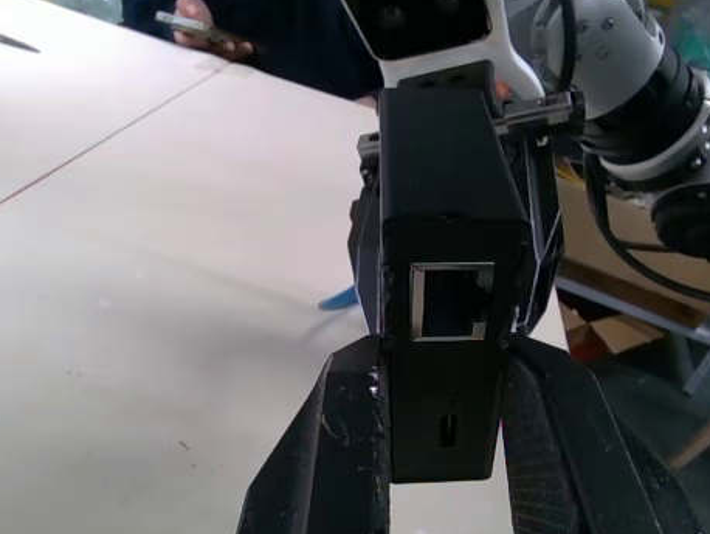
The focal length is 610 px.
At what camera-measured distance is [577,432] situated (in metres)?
0.067

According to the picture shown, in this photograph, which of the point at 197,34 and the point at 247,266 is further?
the point at 197,34

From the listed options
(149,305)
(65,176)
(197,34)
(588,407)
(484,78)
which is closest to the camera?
(588,407)

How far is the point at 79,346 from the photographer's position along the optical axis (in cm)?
29.3

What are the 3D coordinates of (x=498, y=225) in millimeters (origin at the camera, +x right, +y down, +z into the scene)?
(20, -6, 84)

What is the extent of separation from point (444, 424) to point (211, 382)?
21.5 cm

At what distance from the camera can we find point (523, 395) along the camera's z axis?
84 millimetres

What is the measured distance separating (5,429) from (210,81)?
49.5 cm

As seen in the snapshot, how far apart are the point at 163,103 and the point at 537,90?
44.7 centimetres

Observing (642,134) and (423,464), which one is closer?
(423,464)

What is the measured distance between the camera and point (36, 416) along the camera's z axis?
255 millimetres

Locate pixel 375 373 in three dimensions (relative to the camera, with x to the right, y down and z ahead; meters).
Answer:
(0.003, 0.015, 0.087)

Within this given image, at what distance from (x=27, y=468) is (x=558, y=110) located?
0.229m

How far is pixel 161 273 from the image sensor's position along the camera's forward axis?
35.8 centimetres

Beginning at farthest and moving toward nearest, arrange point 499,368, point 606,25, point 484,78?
1. point 606,25
2. point 484,78
3. point 499,368

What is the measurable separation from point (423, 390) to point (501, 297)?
0.020 meters

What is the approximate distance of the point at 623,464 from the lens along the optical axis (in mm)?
63

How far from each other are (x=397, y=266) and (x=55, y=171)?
15.63 inches

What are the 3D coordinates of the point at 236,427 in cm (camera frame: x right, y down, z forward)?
(-5.3, 7.3, 27.7)

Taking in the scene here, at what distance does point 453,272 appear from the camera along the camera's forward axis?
8.7 centimetres

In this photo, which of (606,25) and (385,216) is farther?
(606,25)

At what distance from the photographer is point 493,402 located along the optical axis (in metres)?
0.097

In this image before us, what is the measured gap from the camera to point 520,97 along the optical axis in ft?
0.645
